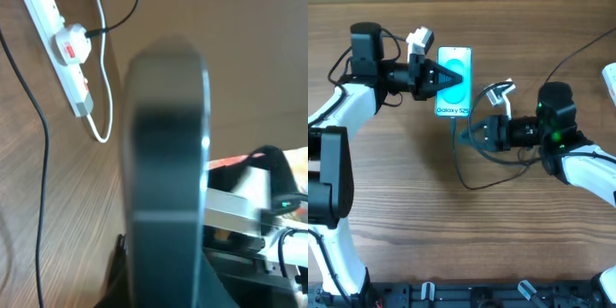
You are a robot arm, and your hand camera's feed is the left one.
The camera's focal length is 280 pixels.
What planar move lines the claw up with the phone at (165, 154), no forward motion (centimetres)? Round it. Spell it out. left zero centimetres; up five centimetres
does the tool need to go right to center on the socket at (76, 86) no
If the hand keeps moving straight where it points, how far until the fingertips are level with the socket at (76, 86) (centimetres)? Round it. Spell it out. thirty-nine centimetres
